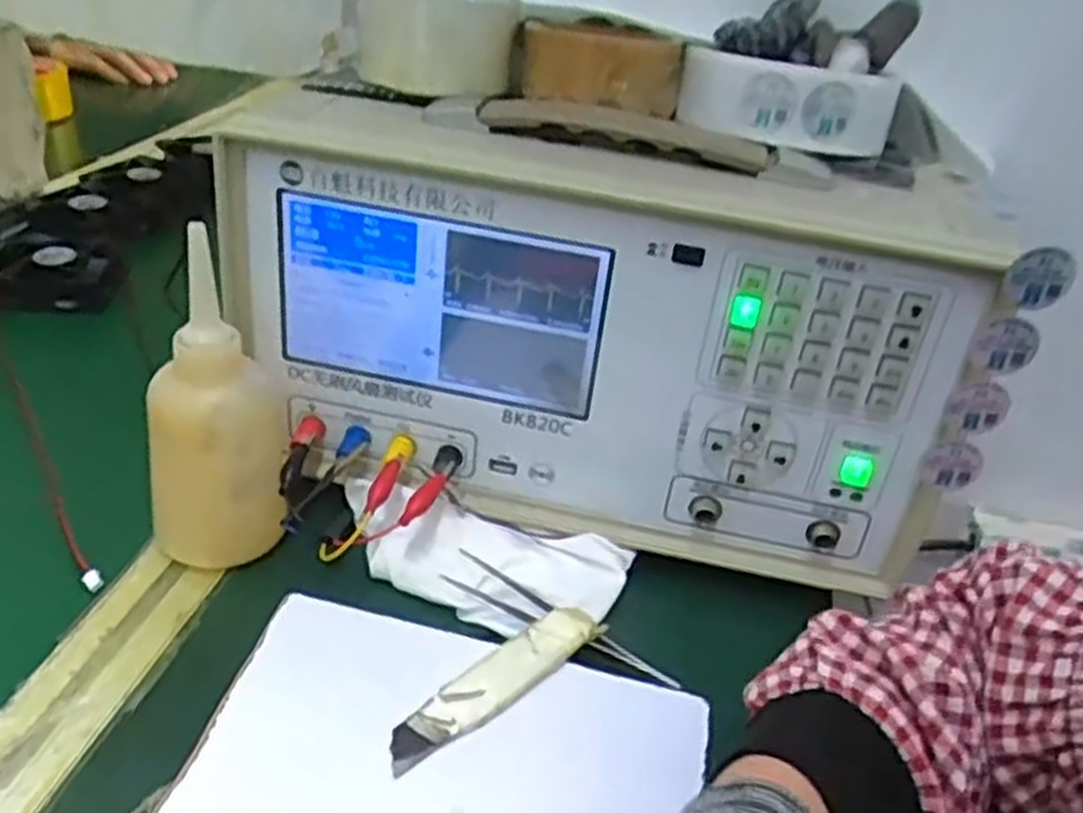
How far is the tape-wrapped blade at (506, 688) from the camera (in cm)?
38.9
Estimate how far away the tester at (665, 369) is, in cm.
47.1
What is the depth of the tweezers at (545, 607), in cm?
42.9
